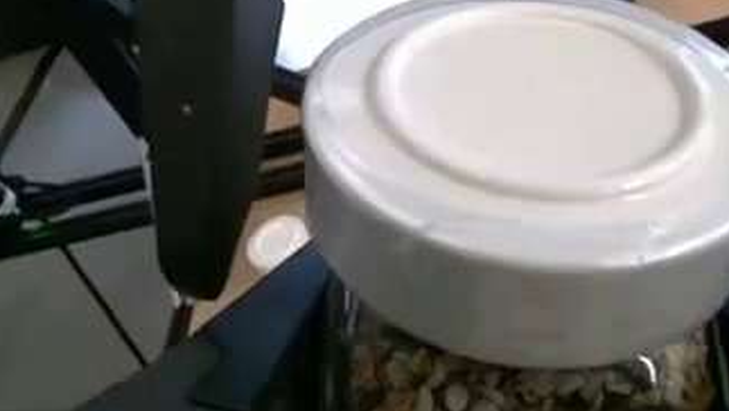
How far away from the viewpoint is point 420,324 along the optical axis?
63 mm

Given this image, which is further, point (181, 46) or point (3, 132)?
point (3, 132)

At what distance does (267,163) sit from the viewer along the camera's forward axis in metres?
0.745

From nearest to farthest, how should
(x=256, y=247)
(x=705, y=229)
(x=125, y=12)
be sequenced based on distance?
(x=705, y=229)
(x=256, y=247)
(x=125, y=12)

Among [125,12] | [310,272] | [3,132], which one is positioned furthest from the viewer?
[3,132]

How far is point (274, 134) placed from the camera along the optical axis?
75.6cm

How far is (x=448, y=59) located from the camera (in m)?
0.073

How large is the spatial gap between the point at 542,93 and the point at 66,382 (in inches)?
73.48

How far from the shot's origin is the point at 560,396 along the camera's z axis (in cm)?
7.0

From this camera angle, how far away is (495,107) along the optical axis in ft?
0.220

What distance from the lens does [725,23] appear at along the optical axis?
0.638m

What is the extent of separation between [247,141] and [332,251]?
0.023 metres

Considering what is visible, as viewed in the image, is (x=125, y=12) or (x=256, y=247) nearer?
(x=256, y=247)

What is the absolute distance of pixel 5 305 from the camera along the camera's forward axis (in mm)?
2021

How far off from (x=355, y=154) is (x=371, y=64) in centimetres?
1.3

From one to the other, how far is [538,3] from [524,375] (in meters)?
0.040

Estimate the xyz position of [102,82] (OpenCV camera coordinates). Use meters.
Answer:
(-0.217, -0.104, 0.622)

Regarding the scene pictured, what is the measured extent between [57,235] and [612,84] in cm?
80.6

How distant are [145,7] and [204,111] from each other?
0.51 inches

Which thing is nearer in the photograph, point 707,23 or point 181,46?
point 181,46

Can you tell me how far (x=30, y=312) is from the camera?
77.33 inches

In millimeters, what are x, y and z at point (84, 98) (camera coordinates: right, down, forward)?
(-1000, -391, 2694)

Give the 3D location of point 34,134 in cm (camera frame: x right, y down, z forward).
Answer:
(-114.2, -25.4, 263.5)
